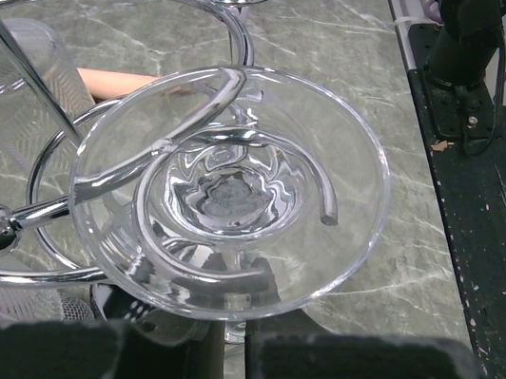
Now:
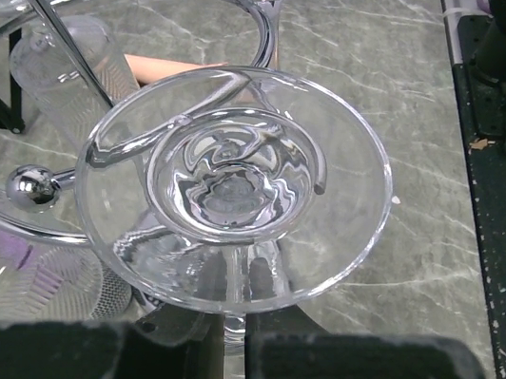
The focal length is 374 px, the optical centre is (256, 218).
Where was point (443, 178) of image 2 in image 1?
[409, 180]
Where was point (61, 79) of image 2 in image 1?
[0, 90]
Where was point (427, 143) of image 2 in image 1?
[390, 147]
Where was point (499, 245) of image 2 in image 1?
[468, 243]
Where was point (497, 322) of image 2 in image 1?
[474, 320]
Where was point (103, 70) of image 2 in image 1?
[51, 80]
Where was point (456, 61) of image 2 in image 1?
[410, 67]
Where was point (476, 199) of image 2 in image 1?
[443, 200]
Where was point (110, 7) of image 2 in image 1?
[56, 19]
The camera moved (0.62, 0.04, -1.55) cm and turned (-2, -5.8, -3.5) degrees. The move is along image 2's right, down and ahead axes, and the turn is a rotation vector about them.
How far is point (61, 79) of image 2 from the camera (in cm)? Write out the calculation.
Match in image 1: (0, 90)
Lens distortion: small
Corrected for the turn = (0, 90) rotated by (2, 5.8, 3.5) degrees = (57, 70)
Disparity in y = 70 - 79 = -9 px, too small to triangulate
Depth ≈ 22.6 cm
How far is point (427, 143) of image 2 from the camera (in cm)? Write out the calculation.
Match in image 1: (390, 147)
Lens distortion: small
Corrected for the turn = (390, 147) rotated by (2, 5.8, 3.5) degrees = (440, 140)
Disparity in x = 440 - 427 = 13 px
Pixels from centre = 440 - 256 = 184 px
Depth = (focal length × move right - pixels from centre × move ahead) / disparity = (374 × 0.62 - 184 × (-1.55)) / 13 = (231.88 - (-285.2)) / 13 = 517.08 / 13 = 39.8 cm
